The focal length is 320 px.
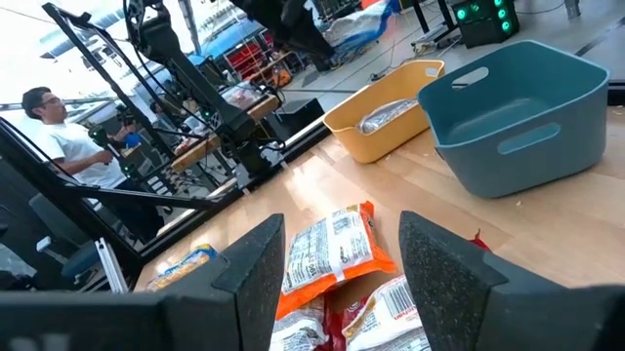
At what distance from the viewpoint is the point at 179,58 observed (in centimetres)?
66.5

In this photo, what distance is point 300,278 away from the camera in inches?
12.06

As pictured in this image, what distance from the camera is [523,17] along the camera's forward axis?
3.279 metres

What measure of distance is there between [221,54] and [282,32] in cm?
416.9

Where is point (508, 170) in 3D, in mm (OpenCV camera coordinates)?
(180, -4, 288)

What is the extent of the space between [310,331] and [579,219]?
23.8 cm

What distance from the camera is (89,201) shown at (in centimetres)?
70.0

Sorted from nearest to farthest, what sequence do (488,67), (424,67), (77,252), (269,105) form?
(488,67) → (424,67) → (269,105) → (77,252)

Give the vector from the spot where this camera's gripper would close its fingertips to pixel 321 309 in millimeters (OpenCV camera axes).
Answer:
(-1, 106, 183)

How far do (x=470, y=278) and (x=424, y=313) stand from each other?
0.098ft

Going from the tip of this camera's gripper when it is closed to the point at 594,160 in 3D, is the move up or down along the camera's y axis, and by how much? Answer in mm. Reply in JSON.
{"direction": "up", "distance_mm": 31}

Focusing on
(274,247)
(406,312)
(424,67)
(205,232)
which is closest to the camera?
(274,247)

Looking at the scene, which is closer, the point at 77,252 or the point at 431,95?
the point at 431,95

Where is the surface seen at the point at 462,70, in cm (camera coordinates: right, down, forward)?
(20.7, -14.3, 43.2)

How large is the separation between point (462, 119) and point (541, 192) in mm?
191

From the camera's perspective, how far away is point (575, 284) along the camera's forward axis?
0.217 metres

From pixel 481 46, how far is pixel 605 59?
146.9 centimetres

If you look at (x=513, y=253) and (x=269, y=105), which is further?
(x=269, y=105)

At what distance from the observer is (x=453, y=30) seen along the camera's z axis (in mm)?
3724

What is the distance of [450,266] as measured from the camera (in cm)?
6.8

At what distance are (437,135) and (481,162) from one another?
0.111 metres

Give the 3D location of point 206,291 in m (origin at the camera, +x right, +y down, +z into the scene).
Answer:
(-0.020, 0.022, 0.060)

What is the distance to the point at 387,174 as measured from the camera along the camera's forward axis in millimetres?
474

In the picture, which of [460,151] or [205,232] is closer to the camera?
[460,151]

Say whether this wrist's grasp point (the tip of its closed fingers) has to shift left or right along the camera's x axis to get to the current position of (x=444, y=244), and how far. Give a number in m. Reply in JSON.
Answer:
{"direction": "right", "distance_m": 0.021}

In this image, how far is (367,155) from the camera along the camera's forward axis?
0.515 metres

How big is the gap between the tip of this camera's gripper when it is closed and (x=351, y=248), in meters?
0.202
